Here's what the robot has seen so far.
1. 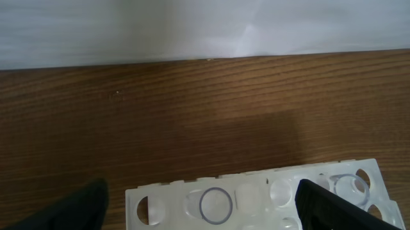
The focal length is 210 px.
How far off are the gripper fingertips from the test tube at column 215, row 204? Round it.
~4cm
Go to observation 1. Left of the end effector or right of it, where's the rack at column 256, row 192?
Right
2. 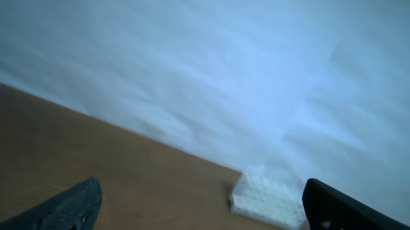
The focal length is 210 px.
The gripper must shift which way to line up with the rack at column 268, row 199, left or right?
Right
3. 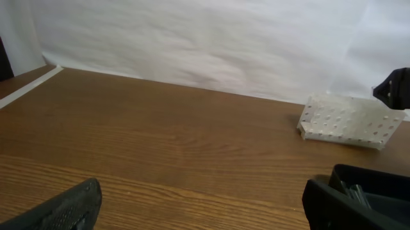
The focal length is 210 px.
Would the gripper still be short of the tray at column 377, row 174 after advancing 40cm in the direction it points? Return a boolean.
False
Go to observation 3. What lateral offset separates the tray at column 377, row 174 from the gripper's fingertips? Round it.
Right: 26cm
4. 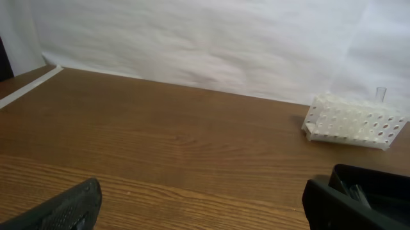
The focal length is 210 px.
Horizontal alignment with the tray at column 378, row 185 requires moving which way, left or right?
Right
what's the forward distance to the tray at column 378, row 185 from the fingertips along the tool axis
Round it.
~19cm
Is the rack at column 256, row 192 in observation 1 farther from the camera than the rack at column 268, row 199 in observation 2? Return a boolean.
False
